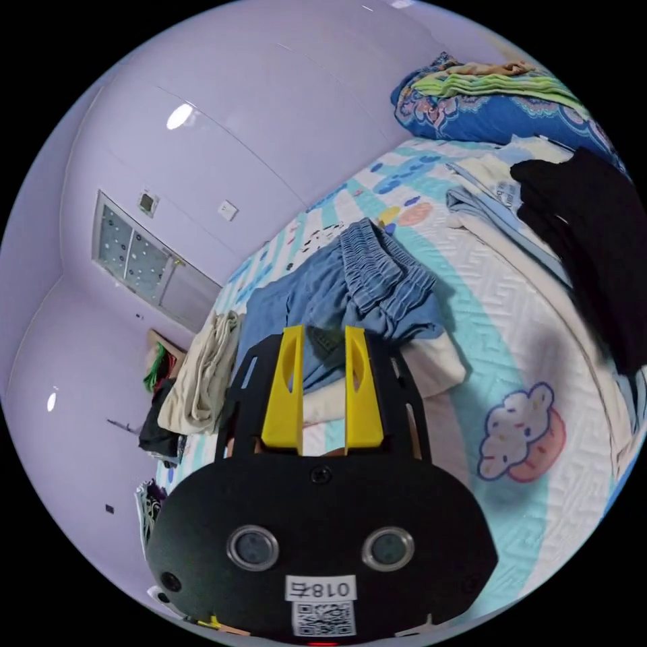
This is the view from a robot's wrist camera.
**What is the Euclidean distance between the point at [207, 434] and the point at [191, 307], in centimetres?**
155.5 centimetres

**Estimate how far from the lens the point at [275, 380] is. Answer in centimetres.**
8.1 centimetres

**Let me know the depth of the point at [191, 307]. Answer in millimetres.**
1479 millimetres

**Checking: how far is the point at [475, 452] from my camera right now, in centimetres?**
9.4 centimetres

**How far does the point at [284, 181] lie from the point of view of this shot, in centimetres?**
77.9 centimetres

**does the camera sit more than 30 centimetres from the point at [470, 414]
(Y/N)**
N

